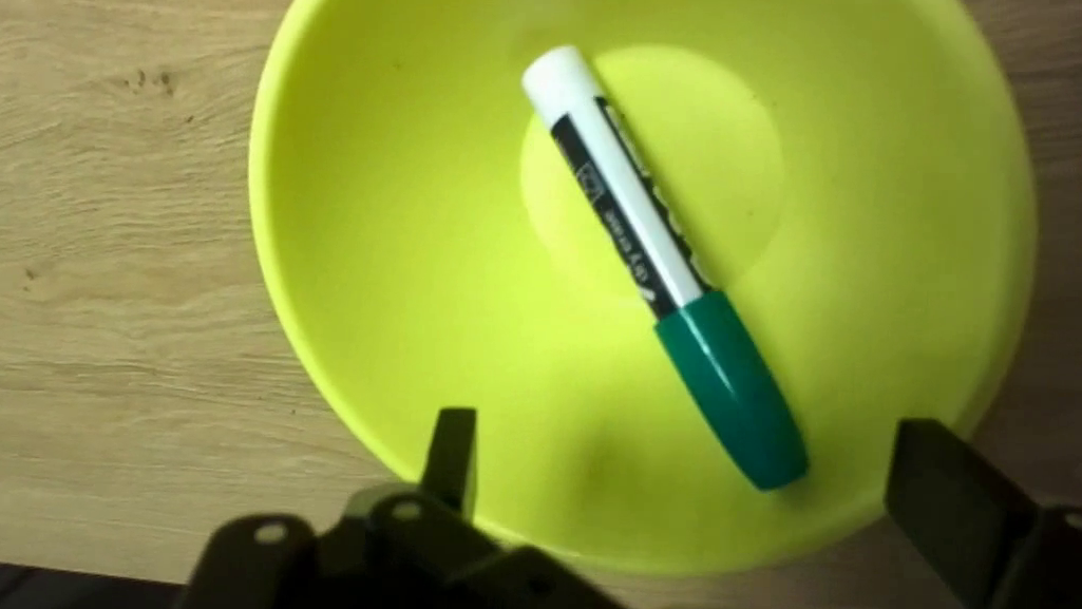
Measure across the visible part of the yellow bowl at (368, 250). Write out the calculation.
Real size ≈ 17.4 cm
Edges: (265, 281), (1032, 281)
Size in the image = 1032 − 265 = 767 px
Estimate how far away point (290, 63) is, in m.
0.182
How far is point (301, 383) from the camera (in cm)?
32.6
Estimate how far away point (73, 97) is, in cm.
28.7
